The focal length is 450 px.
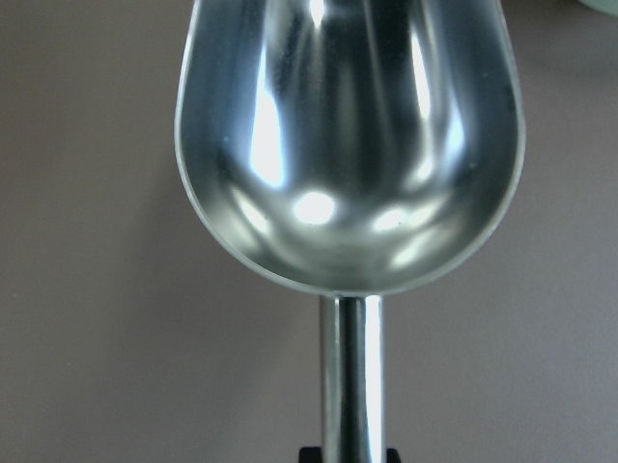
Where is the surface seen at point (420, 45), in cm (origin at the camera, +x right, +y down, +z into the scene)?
(3.4, -5.6, 13.7)

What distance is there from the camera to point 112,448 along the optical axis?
0.278m

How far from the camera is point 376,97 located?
13.5cm

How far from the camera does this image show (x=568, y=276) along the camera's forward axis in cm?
27.2

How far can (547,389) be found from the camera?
0.272 metres

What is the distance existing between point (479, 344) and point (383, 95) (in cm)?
19.5

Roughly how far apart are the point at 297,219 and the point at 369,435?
0.062 meters

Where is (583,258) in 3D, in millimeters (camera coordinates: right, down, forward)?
(167, 17, 272)

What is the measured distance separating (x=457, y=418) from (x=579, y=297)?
0.105 metres

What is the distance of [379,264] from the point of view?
127mm

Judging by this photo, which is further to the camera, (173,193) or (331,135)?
(173,193)

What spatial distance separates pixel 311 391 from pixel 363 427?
0.575 feet

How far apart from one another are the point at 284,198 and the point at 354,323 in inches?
1.74

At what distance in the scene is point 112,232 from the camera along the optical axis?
27.8 cm

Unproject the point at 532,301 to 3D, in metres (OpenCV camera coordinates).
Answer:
(0.136, 0.044, 0.272)

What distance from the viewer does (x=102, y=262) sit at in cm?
27.8

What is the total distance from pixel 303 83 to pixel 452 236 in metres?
0.064

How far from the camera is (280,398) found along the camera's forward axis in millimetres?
276

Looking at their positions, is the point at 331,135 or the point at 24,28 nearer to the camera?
the point at 331,135

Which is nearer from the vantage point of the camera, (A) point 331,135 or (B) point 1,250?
(A) point 331,135

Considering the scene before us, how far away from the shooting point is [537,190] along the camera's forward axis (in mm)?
272
